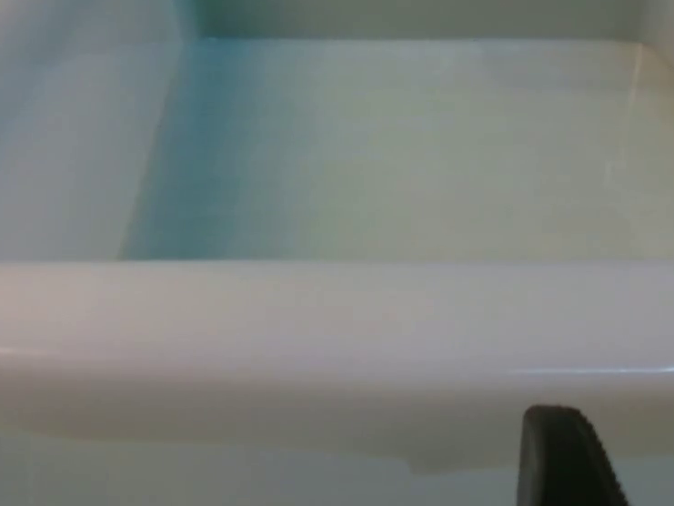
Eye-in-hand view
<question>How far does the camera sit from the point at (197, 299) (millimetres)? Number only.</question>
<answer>134</answer>
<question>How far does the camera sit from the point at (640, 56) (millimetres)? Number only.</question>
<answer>554</answer>
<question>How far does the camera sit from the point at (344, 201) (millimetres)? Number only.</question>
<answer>416</answer>
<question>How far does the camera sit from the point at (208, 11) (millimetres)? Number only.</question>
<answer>555</answer>
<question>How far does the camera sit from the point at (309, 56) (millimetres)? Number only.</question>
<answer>551</answer>
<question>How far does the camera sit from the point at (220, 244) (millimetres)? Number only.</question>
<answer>387</answer>
